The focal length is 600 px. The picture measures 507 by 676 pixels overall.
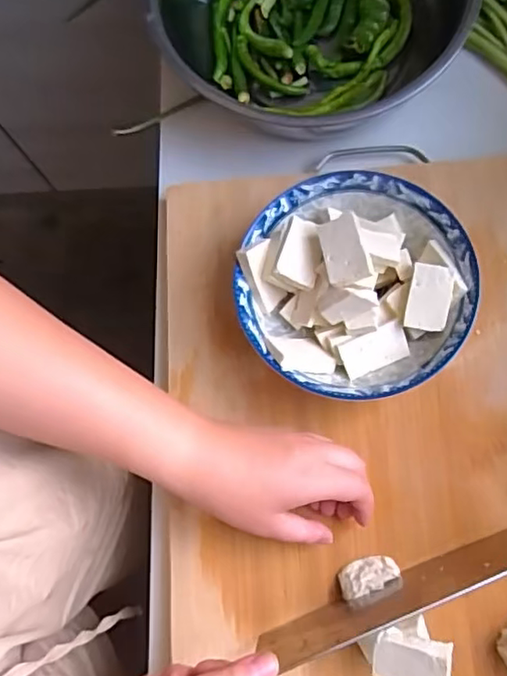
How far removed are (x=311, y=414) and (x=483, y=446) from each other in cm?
13.6

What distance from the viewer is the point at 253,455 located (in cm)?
38.3

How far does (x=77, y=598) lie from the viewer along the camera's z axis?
0.48 m

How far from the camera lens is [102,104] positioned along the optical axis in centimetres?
102.3

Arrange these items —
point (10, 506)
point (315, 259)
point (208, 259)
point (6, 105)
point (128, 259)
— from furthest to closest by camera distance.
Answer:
1. point (128, 259)
2. point (6, 105)
3. point (208, 259)
4. point (315, 259)
5. point (10, 506)

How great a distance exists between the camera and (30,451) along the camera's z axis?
412 millimetres

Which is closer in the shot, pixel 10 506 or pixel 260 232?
pixel 10 506

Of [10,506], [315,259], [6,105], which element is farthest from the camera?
[6,105]

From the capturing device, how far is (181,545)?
0.45 metres

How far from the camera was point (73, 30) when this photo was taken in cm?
86.8

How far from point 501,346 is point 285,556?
23.5 centimetres

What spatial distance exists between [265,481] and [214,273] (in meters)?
0.20

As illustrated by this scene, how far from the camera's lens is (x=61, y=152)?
1135 millimetres

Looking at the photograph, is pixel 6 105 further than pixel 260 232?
Yes

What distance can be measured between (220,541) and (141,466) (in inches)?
4.39

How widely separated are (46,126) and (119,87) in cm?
16.9

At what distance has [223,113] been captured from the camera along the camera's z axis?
1.854 ft

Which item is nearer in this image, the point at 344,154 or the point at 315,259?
the point at 315,259

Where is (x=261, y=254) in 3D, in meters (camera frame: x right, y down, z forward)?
(0.009, -0.063, 0.456)

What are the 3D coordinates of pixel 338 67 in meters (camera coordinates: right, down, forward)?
(0.083, -0.254, 0.558)

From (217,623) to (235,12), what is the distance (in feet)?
1.77

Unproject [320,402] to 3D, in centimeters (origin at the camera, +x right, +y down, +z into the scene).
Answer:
(5.6, 5.2, 47.3)

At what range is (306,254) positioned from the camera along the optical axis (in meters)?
0.44
